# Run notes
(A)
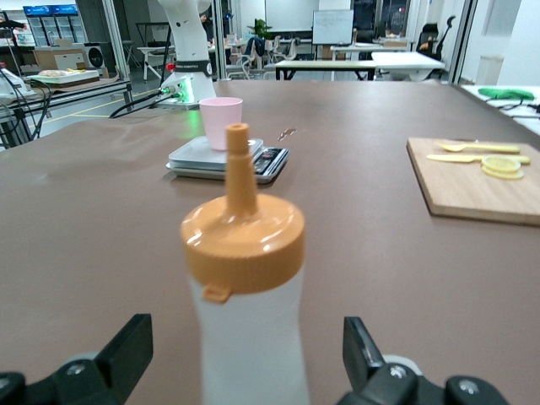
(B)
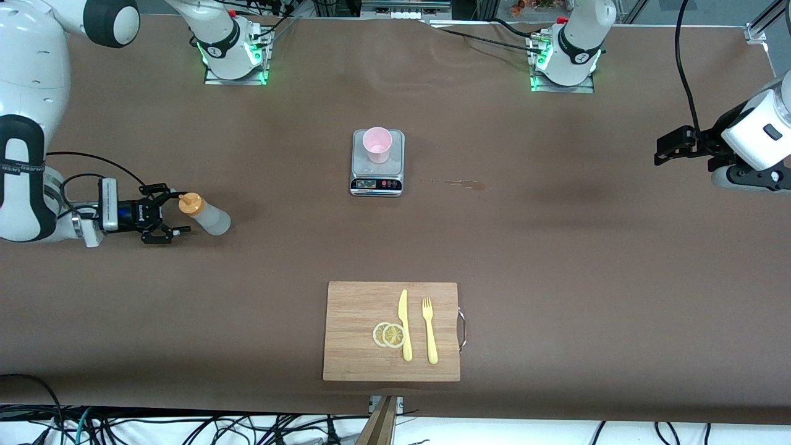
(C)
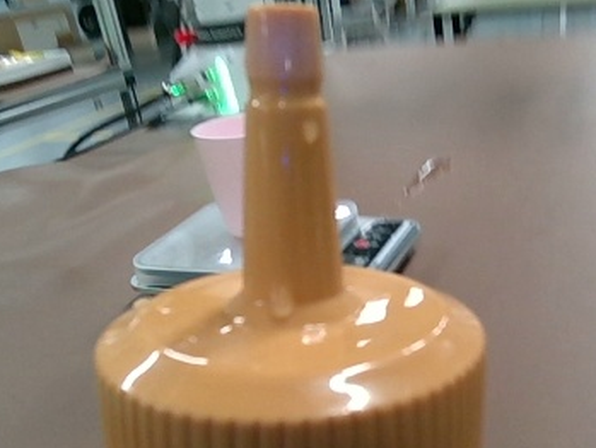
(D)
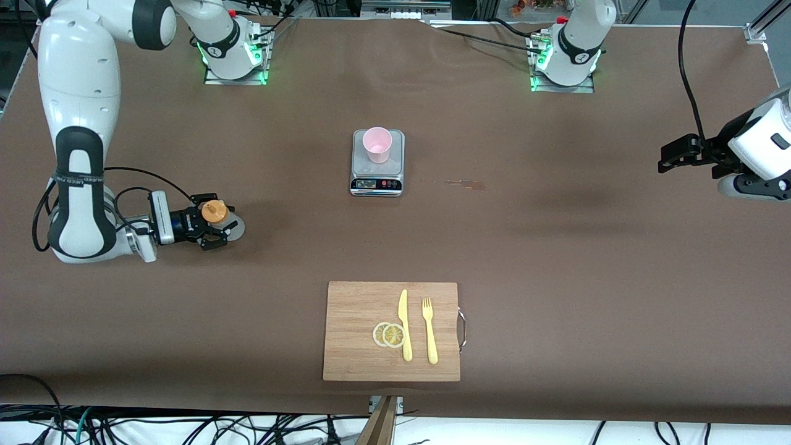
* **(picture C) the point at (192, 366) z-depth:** 8.3 centimetres.
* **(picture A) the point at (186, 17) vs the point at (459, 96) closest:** The point at (186, 17).
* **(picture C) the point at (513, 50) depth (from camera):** 138.6 centimetres.
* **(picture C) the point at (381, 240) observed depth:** 52.3 centimetres.
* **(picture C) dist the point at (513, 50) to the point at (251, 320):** 142.5 centimetres.
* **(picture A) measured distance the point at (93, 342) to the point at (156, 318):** 5.2 centimetres.
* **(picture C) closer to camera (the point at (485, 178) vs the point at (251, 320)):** The point at (251, 320).
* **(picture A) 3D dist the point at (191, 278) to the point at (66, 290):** 27.1 centimetres.
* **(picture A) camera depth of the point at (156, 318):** 29.4 centimetres.
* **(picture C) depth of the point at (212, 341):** 8.7 centimetres.
